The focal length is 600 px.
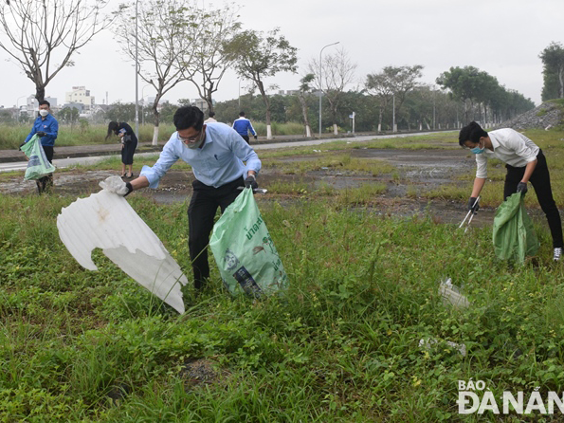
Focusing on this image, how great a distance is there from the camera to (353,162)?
15.4 m

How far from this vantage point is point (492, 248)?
535 cm

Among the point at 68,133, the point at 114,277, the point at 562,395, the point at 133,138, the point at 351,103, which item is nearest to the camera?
the point at 562,395

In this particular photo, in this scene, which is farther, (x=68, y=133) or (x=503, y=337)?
(x=68, y=133)

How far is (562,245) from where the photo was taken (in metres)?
5.22

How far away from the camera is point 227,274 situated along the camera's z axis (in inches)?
152

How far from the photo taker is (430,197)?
923 centimetres

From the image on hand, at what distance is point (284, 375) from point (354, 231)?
2717 millimetres

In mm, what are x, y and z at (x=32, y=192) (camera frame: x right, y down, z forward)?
(-4023, -314, 9693)

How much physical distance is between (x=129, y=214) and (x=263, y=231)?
89cm

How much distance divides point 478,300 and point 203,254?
1940mm

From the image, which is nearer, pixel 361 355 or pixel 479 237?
pixel 361 355

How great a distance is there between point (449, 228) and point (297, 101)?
61.2 m

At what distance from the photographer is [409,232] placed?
5995 mm

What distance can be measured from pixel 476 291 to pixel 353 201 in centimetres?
486

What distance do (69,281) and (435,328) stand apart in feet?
9.44

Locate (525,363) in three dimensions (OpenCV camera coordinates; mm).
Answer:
(1235, 771, 3026)

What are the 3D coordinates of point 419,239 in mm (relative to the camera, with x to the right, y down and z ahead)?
(1295, 263, 5632)

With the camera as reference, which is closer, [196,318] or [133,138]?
[196,318]

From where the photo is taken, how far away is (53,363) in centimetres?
312

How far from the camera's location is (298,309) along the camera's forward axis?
3.60 metres

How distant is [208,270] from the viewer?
14.5 feet

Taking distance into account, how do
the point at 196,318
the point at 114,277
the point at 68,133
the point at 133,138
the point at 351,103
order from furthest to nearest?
the point at 351,103 > the point at 68,133 > the point at 133,138 > the point at 114,277 > the point at 196,318
